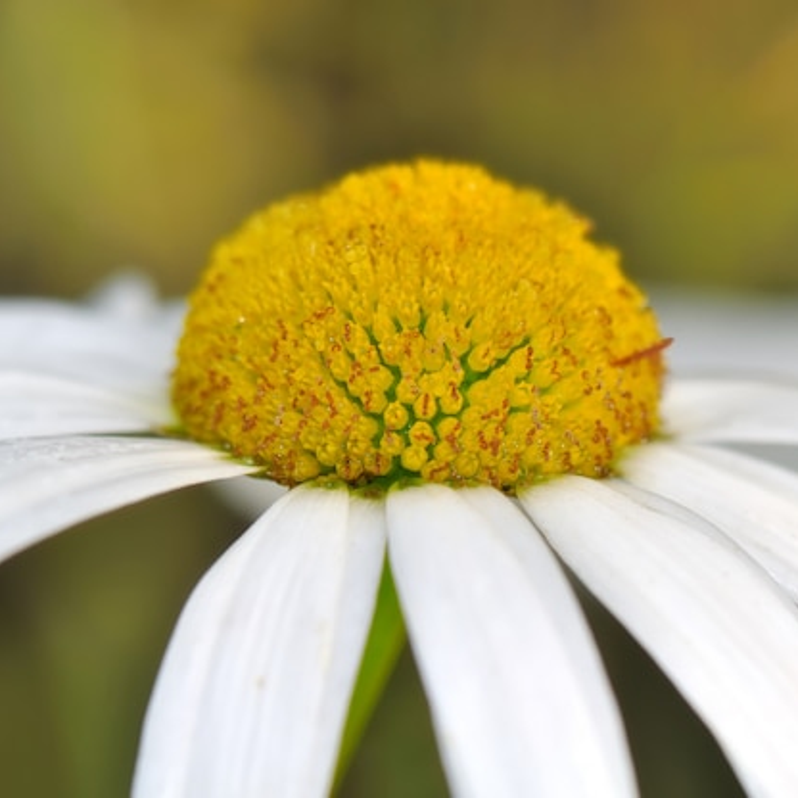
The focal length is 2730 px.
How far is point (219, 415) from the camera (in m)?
0.091
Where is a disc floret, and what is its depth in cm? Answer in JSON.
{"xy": [419, 338], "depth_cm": 9.0}
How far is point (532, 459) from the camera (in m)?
0.088
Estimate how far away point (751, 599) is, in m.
0.082
